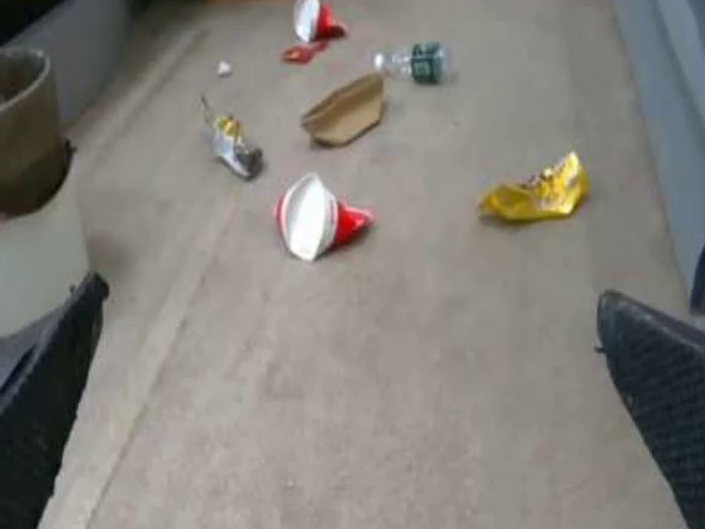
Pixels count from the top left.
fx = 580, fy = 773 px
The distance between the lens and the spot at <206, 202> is 1047 mm.
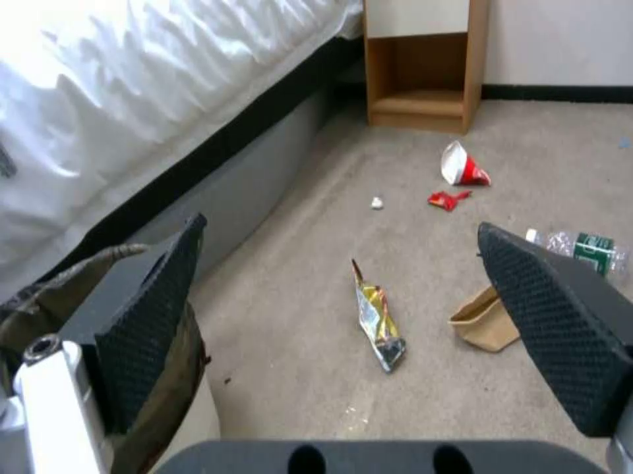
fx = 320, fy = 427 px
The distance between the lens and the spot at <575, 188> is 855 mm.
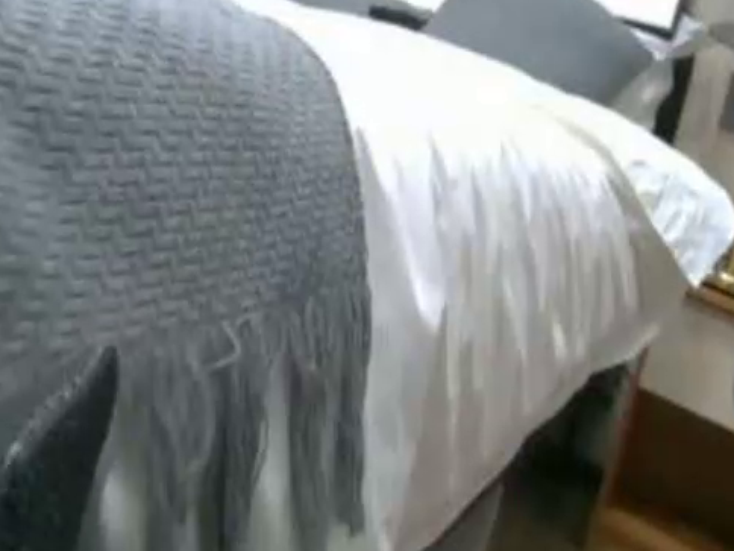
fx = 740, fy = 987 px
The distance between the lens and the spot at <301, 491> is 332 mm.
